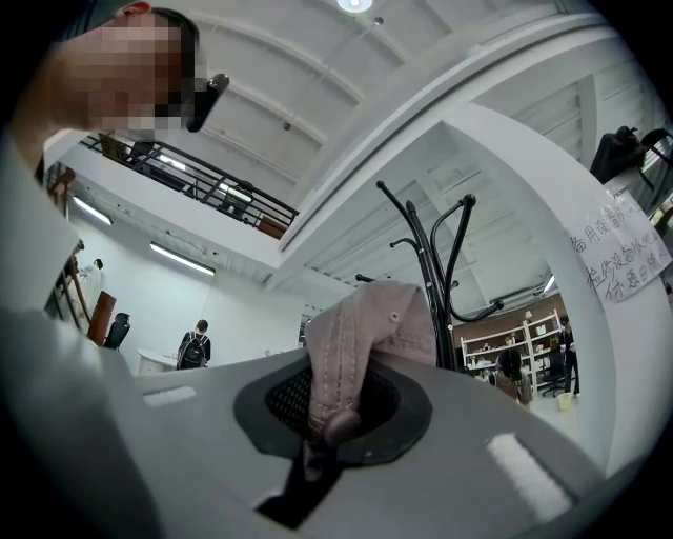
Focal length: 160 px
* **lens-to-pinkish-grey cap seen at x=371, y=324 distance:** 9 cm
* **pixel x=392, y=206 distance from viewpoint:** 144 cm
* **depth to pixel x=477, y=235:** 154 cm
